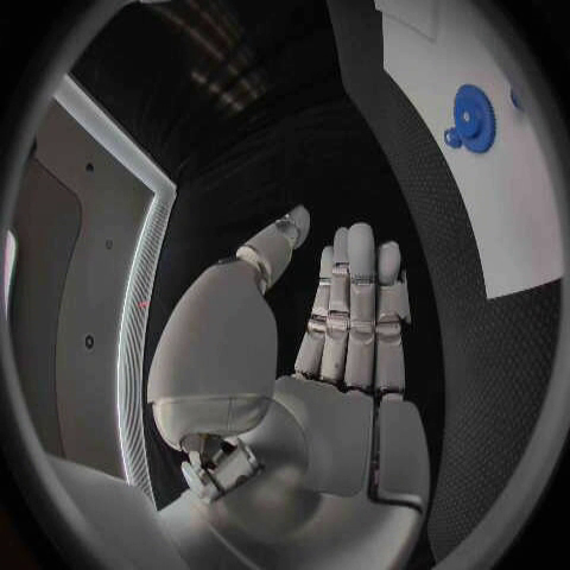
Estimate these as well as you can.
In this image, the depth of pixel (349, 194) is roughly 73 cm.
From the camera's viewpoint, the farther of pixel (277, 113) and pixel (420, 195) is pixel (277, 113).
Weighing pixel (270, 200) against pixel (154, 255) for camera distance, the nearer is pixel (270, 200).
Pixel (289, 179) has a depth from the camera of 88 cm.
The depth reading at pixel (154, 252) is 120 cm.
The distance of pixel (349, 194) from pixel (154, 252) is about 161 cm.
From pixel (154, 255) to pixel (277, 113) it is 144 cm.
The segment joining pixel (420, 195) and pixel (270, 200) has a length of 79 cm.
